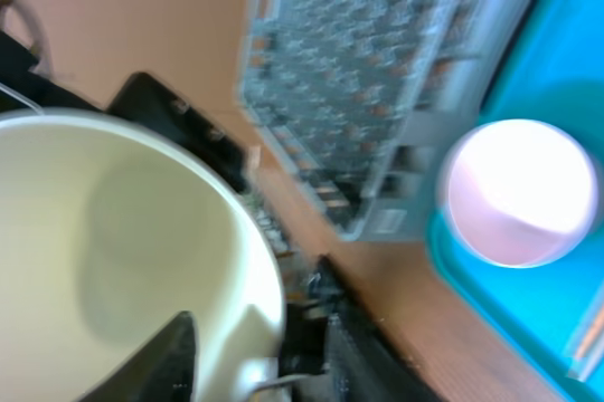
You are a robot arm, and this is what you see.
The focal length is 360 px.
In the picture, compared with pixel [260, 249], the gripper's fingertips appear lower.
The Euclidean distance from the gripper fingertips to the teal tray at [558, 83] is 14 inches.
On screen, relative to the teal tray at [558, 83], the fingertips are lower.
